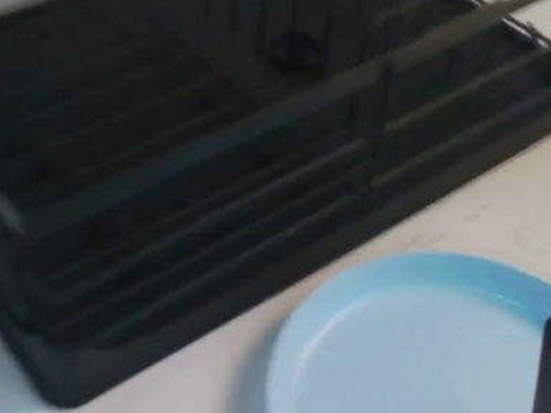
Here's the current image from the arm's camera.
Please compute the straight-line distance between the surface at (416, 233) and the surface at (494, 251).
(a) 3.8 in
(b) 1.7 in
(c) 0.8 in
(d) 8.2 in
(b) 1.7 in
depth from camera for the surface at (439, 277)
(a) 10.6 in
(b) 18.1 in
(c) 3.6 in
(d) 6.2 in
(b) 18.1 in
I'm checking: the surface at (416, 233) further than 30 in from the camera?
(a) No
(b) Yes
(a) No
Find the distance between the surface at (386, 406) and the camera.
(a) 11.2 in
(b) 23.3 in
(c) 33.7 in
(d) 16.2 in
(d) 16.2 in
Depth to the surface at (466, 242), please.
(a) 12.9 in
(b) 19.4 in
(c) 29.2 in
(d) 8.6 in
(b) 19.4 in
